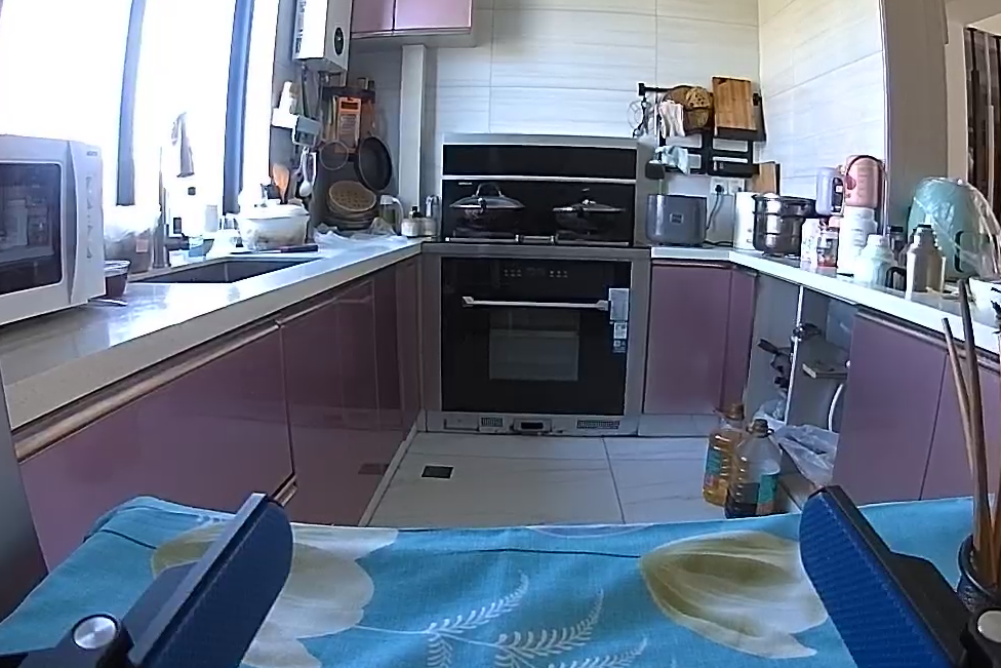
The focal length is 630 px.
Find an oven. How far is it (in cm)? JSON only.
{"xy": [535, 337], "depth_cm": 256.1}
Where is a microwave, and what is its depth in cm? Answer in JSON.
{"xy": [45, 189], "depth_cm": 64.4}
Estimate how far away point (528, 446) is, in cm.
251.5
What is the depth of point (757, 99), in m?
2.906
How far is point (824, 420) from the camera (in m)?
1.762
